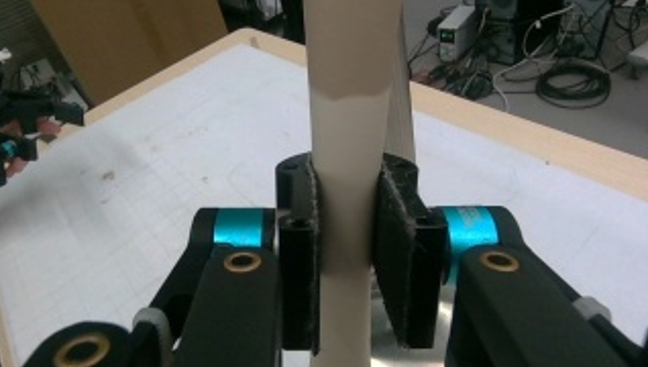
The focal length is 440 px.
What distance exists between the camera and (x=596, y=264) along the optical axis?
1.190ft

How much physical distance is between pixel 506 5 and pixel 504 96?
324 millimetres

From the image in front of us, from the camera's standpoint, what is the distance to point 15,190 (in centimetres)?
61.8

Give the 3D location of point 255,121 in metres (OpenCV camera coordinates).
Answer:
(-0.097, -0.088, 0.620)

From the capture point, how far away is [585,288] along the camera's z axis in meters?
0.35

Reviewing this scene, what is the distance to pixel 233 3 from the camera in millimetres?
2406

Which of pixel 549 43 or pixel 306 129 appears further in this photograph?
pixel 549 43

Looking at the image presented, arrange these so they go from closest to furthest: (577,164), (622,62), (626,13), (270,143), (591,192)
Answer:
(591,192), (577,164), (270,143), (622,62), (626,13)

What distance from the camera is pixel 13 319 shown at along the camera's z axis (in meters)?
0.44

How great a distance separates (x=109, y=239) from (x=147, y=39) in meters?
1.79

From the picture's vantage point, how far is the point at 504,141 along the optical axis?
1.622 feet

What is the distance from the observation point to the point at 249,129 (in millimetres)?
606

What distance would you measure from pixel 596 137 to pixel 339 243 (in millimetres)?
1530

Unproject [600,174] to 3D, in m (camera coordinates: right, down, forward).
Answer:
(0.262, -0.009, 0.435)

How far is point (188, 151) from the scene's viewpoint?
0.60 metres

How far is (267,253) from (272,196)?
42.9cm

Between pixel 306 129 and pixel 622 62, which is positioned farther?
pixel 622 62

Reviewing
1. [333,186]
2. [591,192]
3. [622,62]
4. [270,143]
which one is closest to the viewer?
[333,186]

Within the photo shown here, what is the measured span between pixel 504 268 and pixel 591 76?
179.9 centimetres

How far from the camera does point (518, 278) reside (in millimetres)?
66

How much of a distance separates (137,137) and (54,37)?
61.51 inches

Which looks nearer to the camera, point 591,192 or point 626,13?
point 591,192

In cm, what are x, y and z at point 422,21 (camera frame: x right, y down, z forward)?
(48.8, -80.7, 221.7)
